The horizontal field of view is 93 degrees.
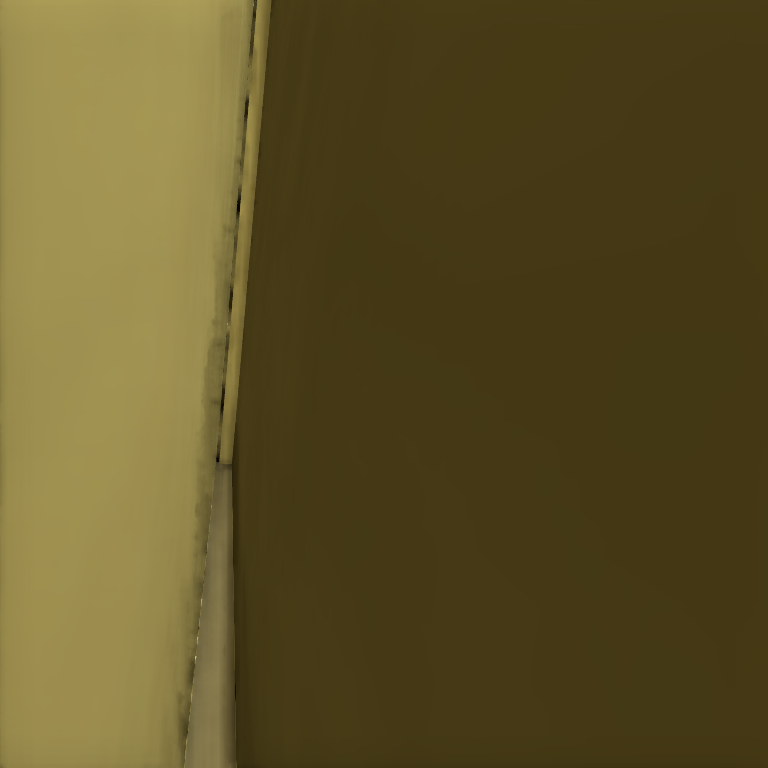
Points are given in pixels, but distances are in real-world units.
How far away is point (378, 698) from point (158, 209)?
22.5cm

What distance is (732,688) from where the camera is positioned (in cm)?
6.0

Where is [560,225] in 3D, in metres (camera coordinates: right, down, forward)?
(0.048, -0.044, 0.100)

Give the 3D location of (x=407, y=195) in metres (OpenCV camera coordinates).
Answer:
(0.012, -0.100, 0.193)

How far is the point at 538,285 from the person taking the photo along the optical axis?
10.6 cm

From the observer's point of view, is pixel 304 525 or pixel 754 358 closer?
pixel 754 358

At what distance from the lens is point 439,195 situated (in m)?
0.162

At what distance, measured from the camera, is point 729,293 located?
0.213 ft

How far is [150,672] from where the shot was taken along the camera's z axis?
149mm

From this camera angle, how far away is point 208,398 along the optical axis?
1.577 ft

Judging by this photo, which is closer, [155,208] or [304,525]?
[155,208]

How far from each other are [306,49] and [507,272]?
2.392 ft

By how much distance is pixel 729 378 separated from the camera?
64mm

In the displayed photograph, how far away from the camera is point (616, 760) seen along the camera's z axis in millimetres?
76

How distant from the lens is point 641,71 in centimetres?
8.2

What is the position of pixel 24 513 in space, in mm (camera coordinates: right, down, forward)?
(-40, 14, 40)

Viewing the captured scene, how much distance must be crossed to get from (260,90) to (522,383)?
2958 millimetres

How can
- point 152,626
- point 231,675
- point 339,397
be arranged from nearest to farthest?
1. point 152,626
2. point 339,397
3. point 231,675

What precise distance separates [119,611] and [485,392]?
11.6 centimetres

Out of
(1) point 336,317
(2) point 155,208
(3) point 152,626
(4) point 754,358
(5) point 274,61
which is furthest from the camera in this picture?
(5) point 274,61

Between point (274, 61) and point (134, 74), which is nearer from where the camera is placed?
point (134, 74)

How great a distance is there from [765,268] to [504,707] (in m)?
0.125

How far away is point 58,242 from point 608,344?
100 mm
